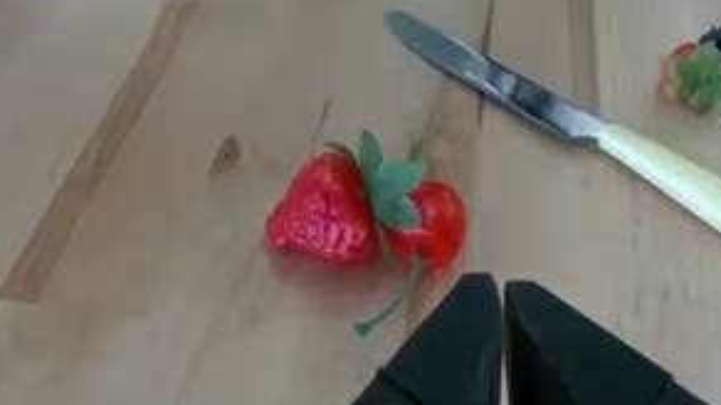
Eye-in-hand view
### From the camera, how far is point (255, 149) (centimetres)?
The depth is 27.6 cm.

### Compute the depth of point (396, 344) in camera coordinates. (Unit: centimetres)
I'd estimate 22.4 cm.

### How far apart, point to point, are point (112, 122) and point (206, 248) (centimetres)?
Close to 6.8 cm.

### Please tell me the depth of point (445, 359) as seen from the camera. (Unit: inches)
Roughly 3.1 in from the viewpoint.

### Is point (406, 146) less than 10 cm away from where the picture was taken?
no

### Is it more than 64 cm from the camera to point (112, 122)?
no

